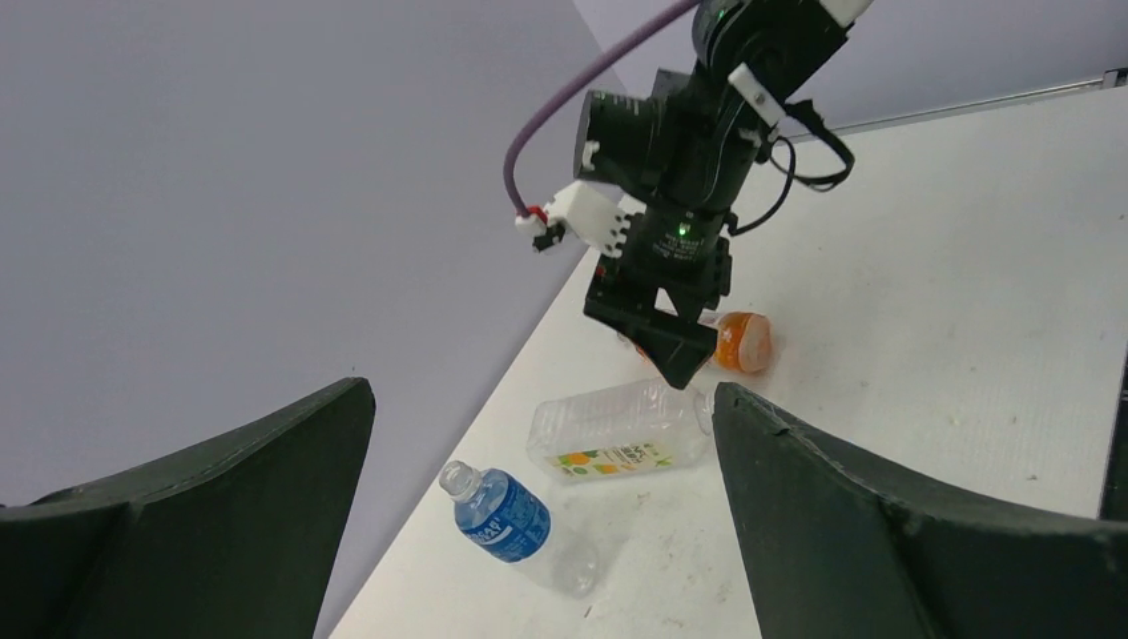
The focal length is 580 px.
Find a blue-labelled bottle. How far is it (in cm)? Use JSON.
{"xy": [503, 518], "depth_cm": 49.6}
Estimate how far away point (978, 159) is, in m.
0.645
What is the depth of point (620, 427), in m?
0.594
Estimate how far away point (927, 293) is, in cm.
57.5
